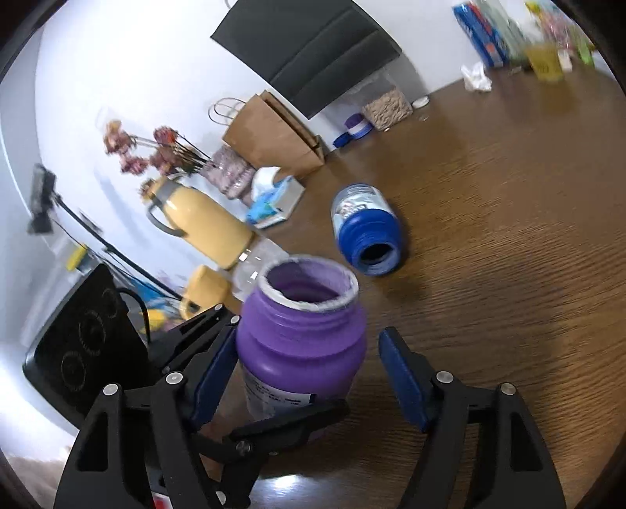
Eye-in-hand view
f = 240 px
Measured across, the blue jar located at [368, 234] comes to 6.0 centimeters.
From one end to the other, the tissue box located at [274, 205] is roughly 15.4 centimeters.
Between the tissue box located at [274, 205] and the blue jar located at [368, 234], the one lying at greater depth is the tissue box.
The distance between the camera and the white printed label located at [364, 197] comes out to 22.3 centimeters.
